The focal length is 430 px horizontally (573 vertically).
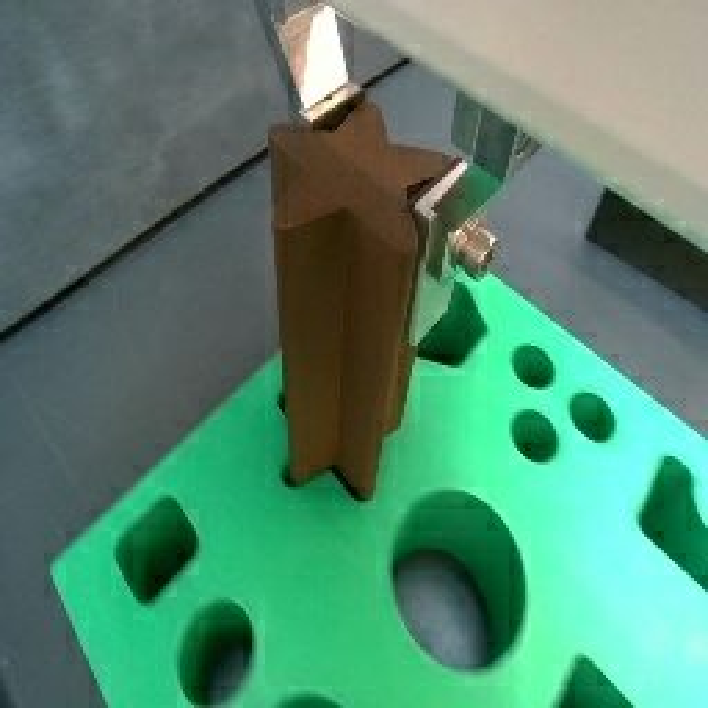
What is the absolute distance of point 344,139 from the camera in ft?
0.431

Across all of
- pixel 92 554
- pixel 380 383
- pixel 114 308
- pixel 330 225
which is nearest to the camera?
pixel 330 225

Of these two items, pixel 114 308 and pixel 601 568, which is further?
pixel 114 308

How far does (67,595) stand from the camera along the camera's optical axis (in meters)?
0.159

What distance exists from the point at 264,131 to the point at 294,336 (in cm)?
29.8

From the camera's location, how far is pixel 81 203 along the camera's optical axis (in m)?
0.304

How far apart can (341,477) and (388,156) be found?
0.333 feet

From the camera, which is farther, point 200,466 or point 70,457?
point 70,457

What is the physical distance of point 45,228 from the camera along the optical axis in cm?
29.2

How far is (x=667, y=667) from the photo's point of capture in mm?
153

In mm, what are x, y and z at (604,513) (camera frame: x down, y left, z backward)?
(49, -109, -181)

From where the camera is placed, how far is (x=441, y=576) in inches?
8.30

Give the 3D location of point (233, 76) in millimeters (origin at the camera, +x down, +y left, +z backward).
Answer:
(-181, 96, -369)

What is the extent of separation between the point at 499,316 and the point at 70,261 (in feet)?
0.938

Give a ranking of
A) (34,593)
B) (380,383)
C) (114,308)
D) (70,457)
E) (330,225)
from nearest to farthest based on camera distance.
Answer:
(330,225)
(380,383)
(34,593)
(70,457)
(114,308)

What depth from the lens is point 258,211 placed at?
0.354 metres

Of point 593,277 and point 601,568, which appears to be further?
point 593,277

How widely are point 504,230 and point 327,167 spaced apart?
264mm

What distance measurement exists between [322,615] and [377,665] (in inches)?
0.92

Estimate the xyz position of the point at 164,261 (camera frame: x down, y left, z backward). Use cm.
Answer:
(-5.4, 13.6, -32.3)

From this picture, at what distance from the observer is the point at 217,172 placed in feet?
1.190

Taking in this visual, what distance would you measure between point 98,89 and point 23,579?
24.7 centimetres

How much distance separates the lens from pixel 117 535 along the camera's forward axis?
0.171 metres
